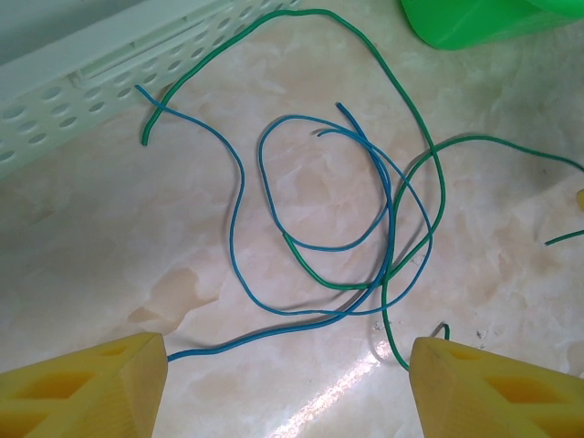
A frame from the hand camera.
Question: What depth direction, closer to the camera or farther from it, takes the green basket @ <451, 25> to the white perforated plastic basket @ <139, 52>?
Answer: Closer

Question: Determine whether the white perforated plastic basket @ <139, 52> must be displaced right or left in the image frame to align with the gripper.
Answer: Right

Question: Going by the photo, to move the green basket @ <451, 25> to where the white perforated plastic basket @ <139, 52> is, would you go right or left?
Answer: Left

